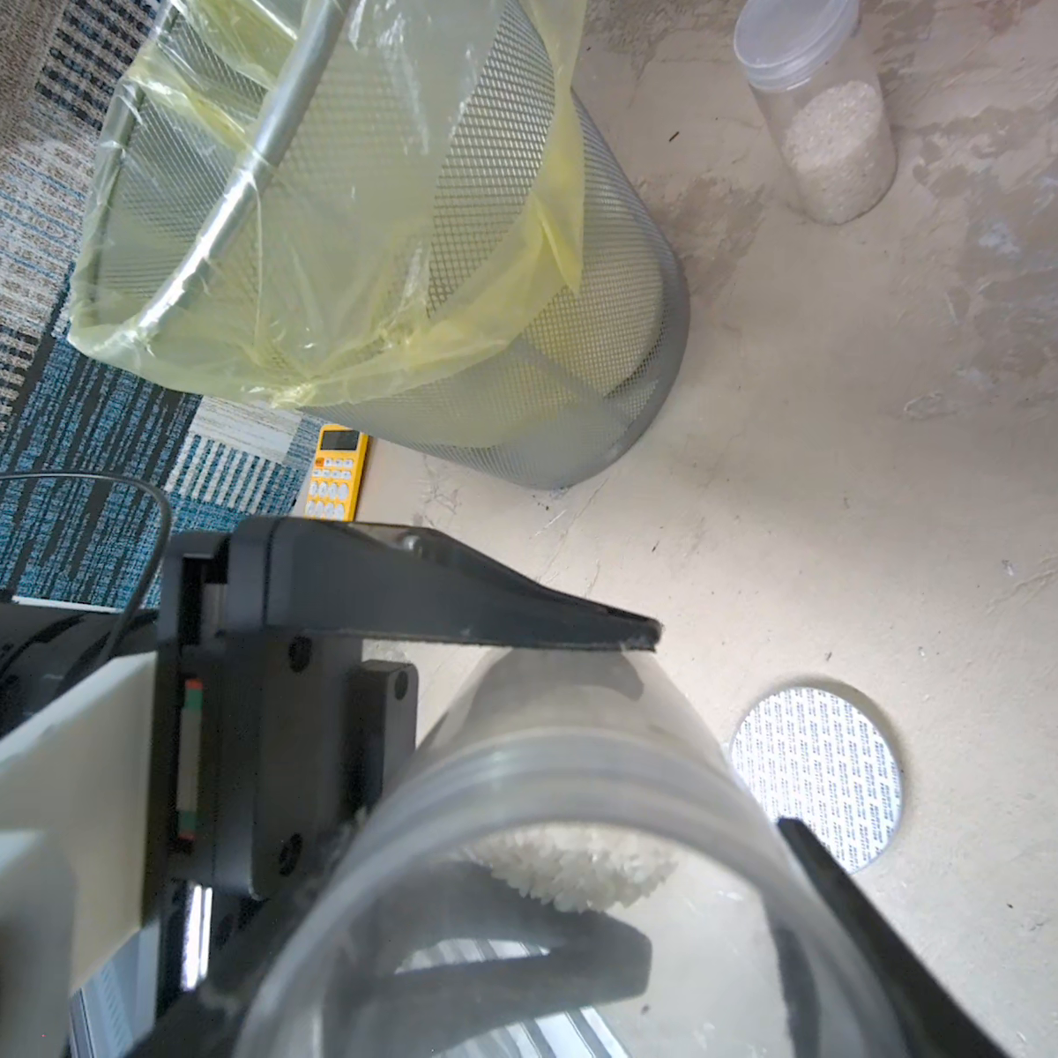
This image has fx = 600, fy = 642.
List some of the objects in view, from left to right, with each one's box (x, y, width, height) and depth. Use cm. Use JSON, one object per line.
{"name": "yellow plastic bag", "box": [70, 0, 514, 407], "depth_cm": 20.4}
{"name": "mesh trash bin", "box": [71, 0, 617, 488], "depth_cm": 23.2}

